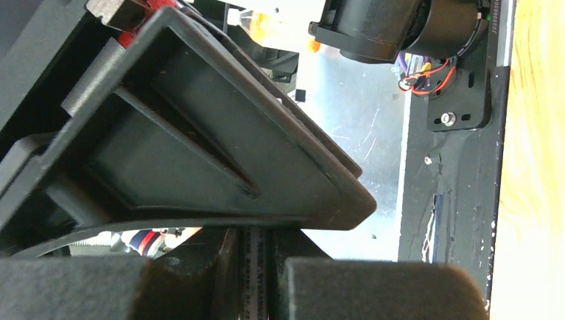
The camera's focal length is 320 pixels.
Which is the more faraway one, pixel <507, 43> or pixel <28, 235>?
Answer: pixel <507, 43>
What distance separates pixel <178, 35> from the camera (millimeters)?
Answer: about 73 mm
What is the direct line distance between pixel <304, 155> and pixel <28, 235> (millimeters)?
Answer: about 90 mm
